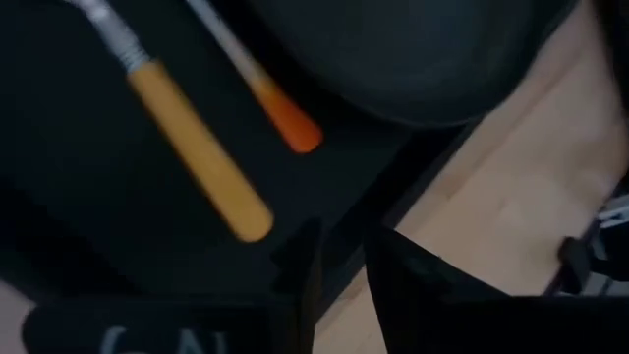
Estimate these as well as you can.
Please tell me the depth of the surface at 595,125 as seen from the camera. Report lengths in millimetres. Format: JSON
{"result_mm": 351}
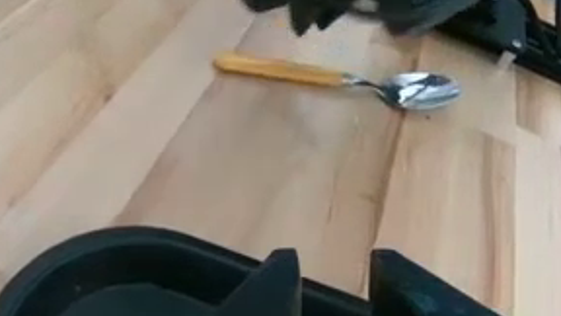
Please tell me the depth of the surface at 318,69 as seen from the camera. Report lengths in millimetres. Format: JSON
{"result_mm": 483}
